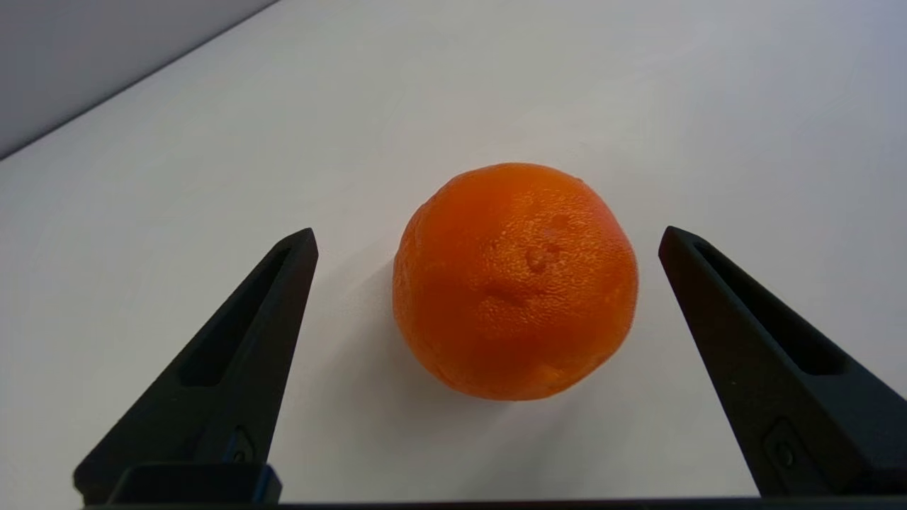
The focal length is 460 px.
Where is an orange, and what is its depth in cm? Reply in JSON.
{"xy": [514, 263], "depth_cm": 11.5}
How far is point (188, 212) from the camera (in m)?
0.18
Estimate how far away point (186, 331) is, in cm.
16.8
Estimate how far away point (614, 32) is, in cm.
22.4
